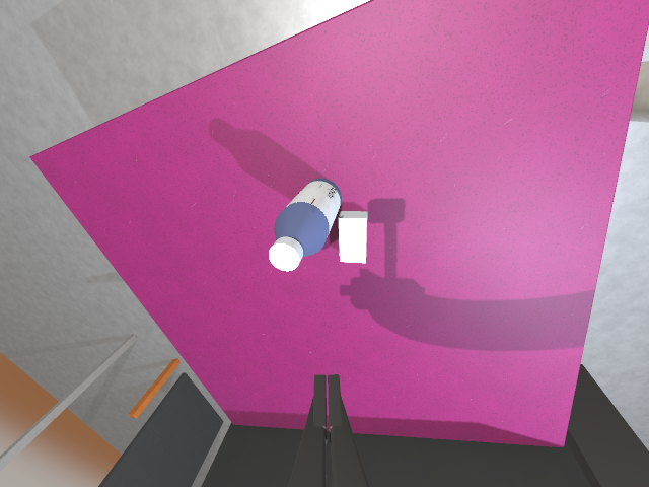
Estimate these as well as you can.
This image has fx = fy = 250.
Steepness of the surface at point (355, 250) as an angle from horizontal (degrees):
0
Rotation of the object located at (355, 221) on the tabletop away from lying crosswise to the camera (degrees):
86
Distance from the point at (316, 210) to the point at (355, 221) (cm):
10.0
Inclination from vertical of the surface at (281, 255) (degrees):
90
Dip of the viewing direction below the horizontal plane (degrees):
59
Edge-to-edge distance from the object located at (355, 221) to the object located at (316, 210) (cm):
0.4
